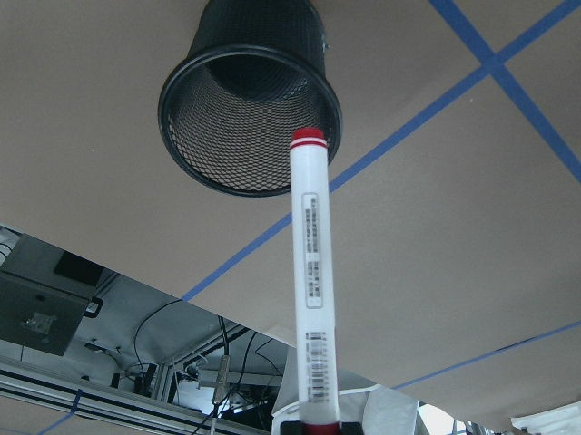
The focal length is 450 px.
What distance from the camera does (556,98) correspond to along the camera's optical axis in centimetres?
30.4

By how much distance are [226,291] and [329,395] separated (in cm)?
36.2

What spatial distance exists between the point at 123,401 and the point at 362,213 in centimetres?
81.1

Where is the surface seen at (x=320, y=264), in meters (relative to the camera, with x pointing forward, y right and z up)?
(0.139, -0.002, -0.015)

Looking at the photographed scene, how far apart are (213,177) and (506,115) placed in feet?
0.68

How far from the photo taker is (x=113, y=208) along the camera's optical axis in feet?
1.25

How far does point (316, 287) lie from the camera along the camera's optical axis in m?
0.14

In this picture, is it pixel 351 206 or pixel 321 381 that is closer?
pixel 321 381

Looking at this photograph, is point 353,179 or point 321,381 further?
point 353,179

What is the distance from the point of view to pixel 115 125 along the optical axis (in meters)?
0.32

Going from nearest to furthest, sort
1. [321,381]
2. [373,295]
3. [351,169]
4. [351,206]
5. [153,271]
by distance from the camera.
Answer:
1. [321,381]
2. [351,169]
3. [351,206]
4. [153,271]
5. [373,295]

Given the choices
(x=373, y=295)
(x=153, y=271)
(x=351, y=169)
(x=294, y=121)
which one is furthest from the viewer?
(x=373, y=295)

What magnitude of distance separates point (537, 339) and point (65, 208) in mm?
554

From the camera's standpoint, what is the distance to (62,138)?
325mm

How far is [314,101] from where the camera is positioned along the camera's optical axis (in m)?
0.23

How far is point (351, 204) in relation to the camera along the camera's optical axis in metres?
0.38

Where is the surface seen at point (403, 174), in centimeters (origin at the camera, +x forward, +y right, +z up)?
(35.3, 6.0, 3.4)

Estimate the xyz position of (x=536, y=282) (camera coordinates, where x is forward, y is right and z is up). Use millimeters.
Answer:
(468, 220, -69)

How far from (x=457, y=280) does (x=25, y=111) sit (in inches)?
15.98

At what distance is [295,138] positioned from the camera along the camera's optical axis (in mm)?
146

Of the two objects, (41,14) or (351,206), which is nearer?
(41,14)

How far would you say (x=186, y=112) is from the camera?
0.743 feet

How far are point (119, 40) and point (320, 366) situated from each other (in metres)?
0.24
